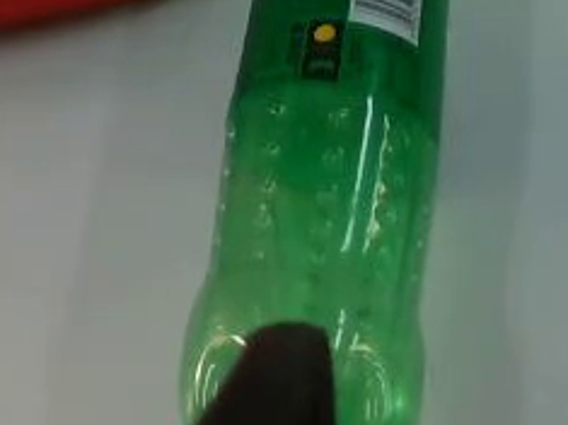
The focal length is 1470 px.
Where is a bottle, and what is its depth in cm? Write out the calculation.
Position in the image: (337, 100)
Edge pixels: (227, 120), (435, 152)
Size in pixels = sqrt((435 - 227)^2 + (152 - 120)^2) = 210 px
Actual size: about 6.0 cm
Depth = focal length * actual size / size in pixels = 1470 * 6.0 / 210 = 42.0 cm
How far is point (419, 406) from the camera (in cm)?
39.2
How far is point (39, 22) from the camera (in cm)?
50.8
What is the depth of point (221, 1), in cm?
51.2
